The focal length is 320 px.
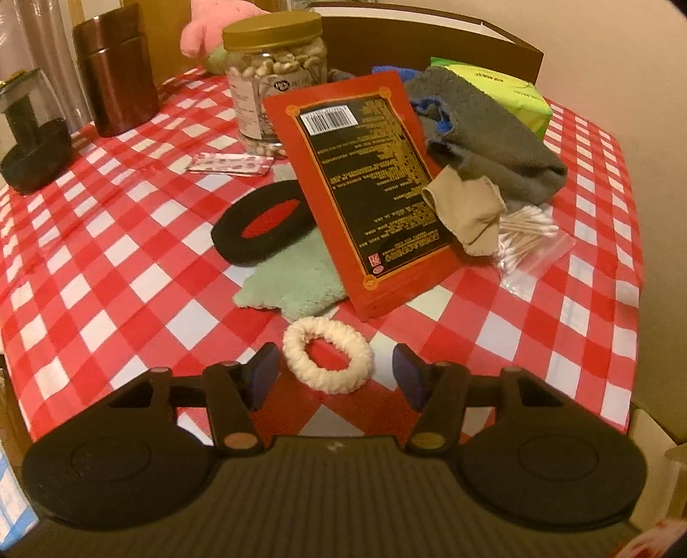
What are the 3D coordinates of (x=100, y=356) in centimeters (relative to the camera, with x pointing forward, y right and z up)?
(16.8, -15.8, -5.8)

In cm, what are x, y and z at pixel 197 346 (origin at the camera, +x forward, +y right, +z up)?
(17.9, -8.4, -4.6)

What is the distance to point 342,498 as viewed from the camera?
0.145ft

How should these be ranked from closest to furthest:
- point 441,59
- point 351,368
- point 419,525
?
point 419,525 → point 351,368 → point 441,59

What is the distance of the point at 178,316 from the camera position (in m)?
0.191

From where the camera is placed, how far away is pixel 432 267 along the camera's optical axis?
0.686ft

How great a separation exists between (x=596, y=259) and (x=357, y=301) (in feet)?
0.764

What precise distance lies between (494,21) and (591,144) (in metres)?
0.318

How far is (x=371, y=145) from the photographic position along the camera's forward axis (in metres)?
0.203

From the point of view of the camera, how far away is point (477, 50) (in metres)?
0.312

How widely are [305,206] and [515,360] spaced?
17.8cm

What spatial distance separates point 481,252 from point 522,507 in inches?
7.36

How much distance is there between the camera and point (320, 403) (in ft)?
0.529

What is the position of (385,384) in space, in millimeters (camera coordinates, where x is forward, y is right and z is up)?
(168, 28, -63)

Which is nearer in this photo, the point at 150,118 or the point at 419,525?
the point at 419,525

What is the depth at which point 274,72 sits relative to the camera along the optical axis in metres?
0.233

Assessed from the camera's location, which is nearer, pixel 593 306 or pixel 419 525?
pixel 419 525

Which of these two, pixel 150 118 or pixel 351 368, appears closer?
pixel 351 368

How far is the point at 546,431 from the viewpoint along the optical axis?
54 millimetres

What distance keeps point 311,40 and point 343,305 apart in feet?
0.740

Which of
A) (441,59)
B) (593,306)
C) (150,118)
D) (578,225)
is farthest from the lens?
(150,118)

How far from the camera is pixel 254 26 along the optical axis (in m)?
0.210

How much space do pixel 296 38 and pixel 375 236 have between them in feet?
0.598
